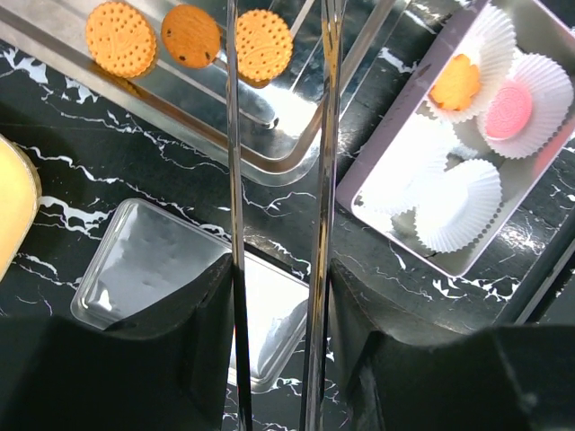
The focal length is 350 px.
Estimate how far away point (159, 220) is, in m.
0.291
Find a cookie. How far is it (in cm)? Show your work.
Pixel: (190, 31)
Edge pixels: (172, 55), (210, 16)
Apparent size = √((210 − 172)² + (55 − 16)²) = 54 px
Actual size ≈ 4.0 cm
Depth = focal length × actual size ÷ apparent size = 350 × 4.0 ÷ 54 = 25.9 cm
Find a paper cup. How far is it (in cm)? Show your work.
Pixel: (454, 215)
Edge pixels: (426, 247), (493, 167)
Apparent size = √((493 − 426)² + (247 − 167)²) = 104 px
Actual size ≈ 8.4 cm
Depth = focal length × actual size ÷ apparent size = 350 × 8.4 ÷ 104 = 28.3 cm
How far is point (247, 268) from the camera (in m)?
0.308
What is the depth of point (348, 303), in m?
0.102
